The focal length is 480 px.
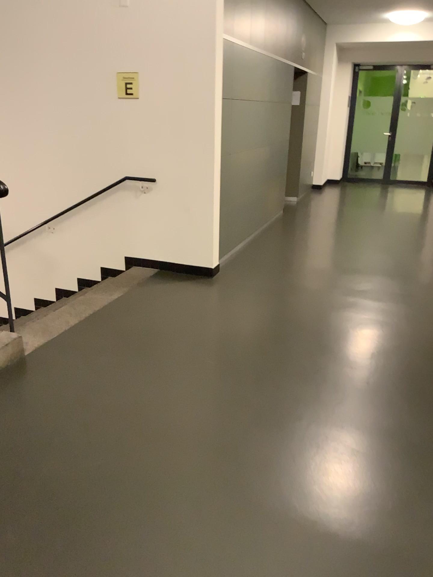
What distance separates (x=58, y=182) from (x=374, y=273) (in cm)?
330

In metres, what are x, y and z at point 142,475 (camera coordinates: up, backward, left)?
(-0.83, -2.06, 0.32)

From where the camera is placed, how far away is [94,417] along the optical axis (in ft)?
8.03

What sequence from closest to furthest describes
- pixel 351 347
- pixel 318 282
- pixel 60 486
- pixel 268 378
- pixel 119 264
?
pixel 60 486, pixel 268 378, pixel 351 347, pixel 318 282, pixel 119 264

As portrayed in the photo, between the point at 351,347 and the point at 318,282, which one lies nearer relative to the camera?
the point at 351,347

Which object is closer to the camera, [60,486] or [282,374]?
[60,486]

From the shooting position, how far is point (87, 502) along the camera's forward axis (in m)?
1.91

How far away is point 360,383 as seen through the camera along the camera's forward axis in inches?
110

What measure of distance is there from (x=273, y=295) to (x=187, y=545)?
259 cm

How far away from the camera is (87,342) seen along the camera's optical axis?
10.6 feet

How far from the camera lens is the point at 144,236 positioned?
15.6 feet

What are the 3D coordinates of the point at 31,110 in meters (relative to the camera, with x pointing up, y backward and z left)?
(1.68, -4.70, 1.80)

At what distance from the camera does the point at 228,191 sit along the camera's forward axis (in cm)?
481

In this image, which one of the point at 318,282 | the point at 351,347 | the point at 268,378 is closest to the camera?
the point at 268,378

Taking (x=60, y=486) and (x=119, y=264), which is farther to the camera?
(x=119, y=264)

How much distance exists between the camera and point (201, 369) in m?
2.92

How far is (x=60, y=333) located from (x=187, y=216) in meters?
1.72

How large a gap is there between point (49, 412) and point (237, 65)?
3644 mm

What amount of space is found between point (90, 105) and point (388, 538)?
4183 mm

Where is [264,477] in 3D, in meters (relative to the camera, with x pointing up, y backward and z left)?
(-0.84, -2.06, -0.21)

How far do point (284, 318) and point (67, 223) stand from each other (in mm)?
2592

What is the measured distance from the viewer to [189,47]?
400 centimetres

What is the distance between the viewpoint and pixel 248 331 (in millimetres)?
3447
